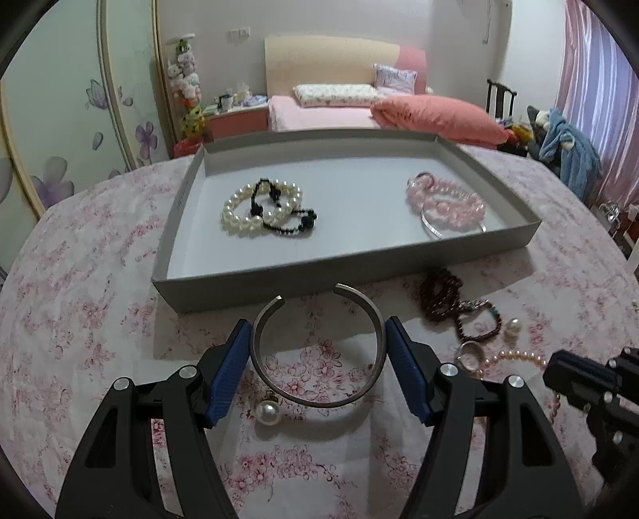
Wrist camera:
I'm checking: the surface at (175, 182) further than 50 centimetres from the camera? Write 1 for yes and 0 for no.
0
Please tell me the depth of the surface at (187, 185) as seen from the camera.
19.9 centimetres
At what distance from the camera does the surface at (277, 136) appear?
26.7 centimetres
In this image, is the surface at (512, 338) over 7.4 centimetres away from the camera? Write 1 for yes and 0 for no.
1
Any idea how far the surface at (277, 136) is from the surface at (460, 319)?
26.8 centimetres
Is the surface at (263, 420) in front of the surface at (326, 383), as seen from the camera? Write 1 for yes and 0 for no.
1
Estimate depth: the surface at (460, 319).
14.2 centimetres
